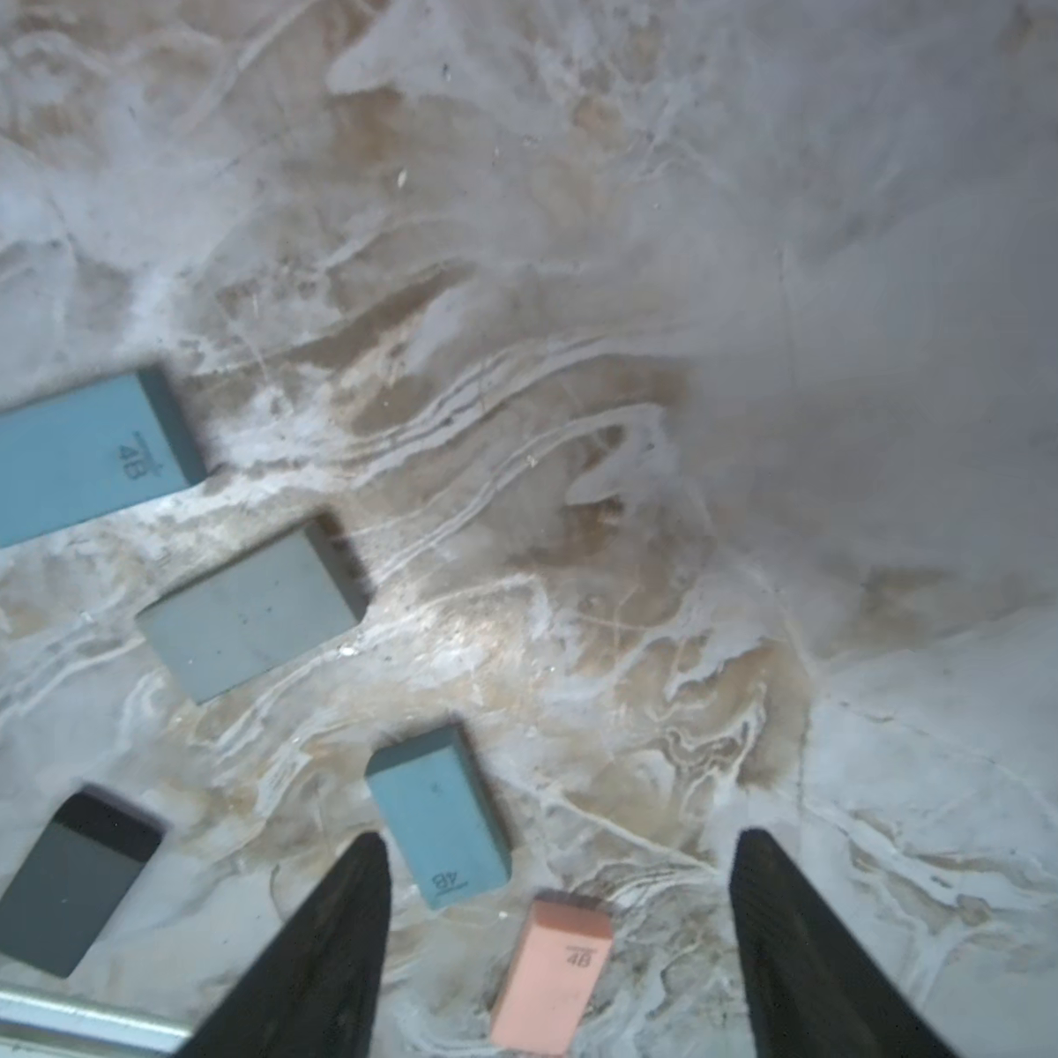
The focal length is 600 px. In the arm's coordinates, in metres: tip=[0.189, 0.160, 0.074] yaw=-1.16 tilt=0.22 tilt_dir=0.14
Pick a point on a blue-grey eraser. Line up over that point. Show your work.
Blue-grey eraser: at (62, 460)
Going straight down, the gripper lands at: (553, 666)
Error right in the image ≈ -0.103 m
Error up in the image ≈ 0.054 m
Image right, in the arm's axes = (cos(yaw), sin(yaw)) = (cos(-1.16), sin(-1.16)) = (0.399, -0.917)
Image up, in the arm's axes = (-sin(yaw), cos(yaw)) = (0.917, 0.399)
Move = error right × image right + error up × image up = -0.103 × (0.399, -0.917) + 0.054 × (0.917, 0.399) = (0.008, 0.116) m
Target = tip + move = (0.189, 0.160) + (0.008, 0.116) = (0.197, 0.276) m
Length of the move = √(0.008² + 0.116²) = 0.116 m
Already lined up (within 0.02 m)? 0.116 ≥ 0.02, so no
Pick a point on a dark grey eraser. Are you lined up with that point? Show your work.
Dark grey eraser: at (85, 861)
Going straight down, the gripper lands at: (553, 666)
Error right in the image ≈ -0.119 m
Error up in the image ≈ -0.042 m
Image right, in the arm's axes = (cos(yaw), sin(yaw)) = (cos(-1.16), sin(-1.16)) = (0.399, -0.917)
Image up, in the arm's axes = (-sin(yaw), cos(yaw)) = (0.917, 0.399)
Move = error right × image right + error up × image up = -0.119 × (0.399, -0.917) + (-0.042) × (0.917, 0.399) = (-0.086, 0.092) m
Target = tip + move = (0.189, 0.160) + (-0.086, 0.092) = (0.103, 0.252) m
Length of the move = √((-0.086)² + 0.092²) = 0.126 m
Lined up (within 0.02 m)? 0.126 ≥ 0.02, so no
